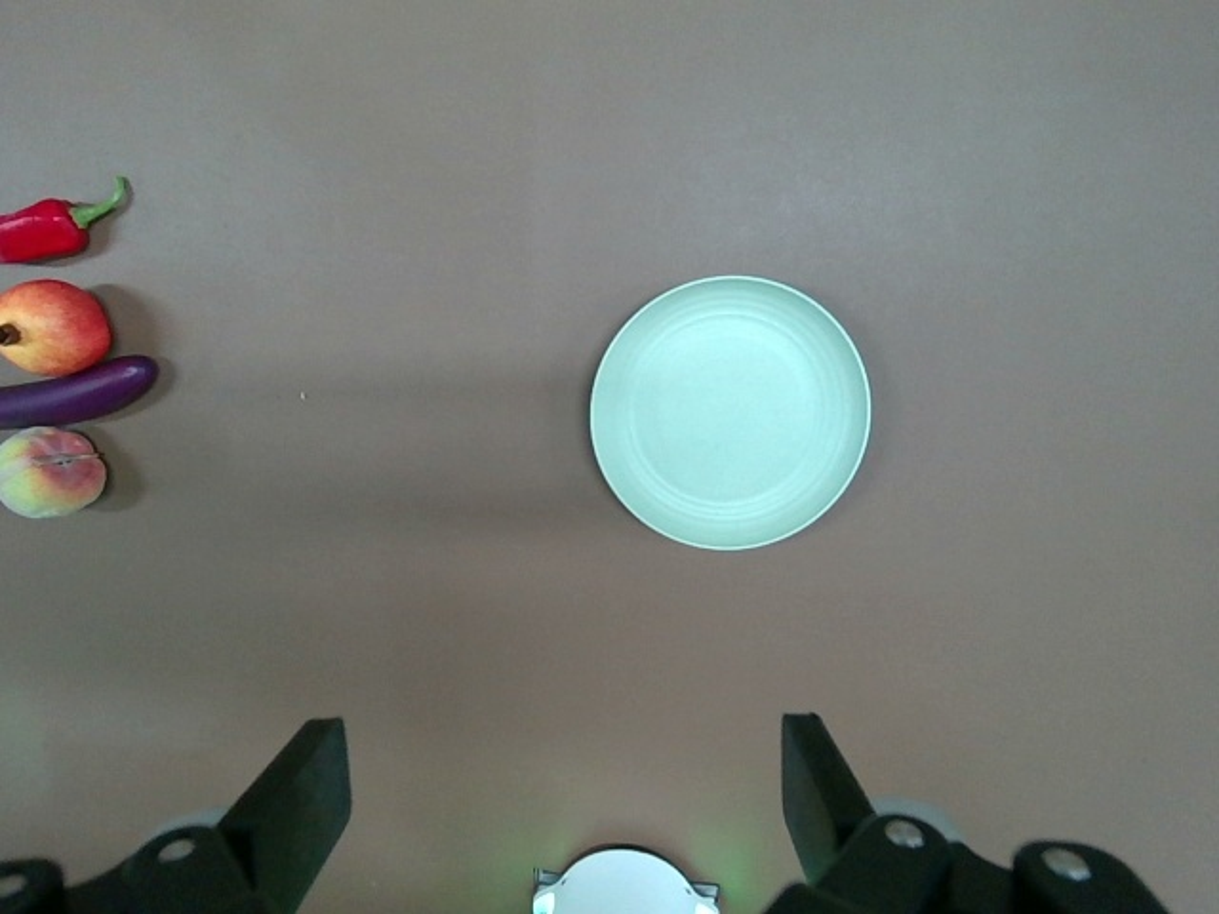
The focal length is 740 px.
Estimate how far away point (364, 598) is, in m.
0.682
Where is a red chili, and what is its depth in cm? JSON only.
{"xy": [44, 229], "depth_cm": 58.7}
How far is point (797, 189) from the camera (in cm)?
57.0
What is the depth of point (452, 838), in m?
0.740
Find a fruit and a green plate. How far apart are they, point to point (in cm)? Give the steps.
Fruit: pixel (52, 324), depth ≈ 56.7 cm
Green plate: pixel (730, 410), depth ≈ 60.8 cm
Gap in the image plane ≈ 53.6 cm
Depth gap = 60.8 - 56.7 = 4.1 cm
Distance = √(gap in the image plane² + depth gap²) = √(53.6² + 4.1²) = 53.8 cm
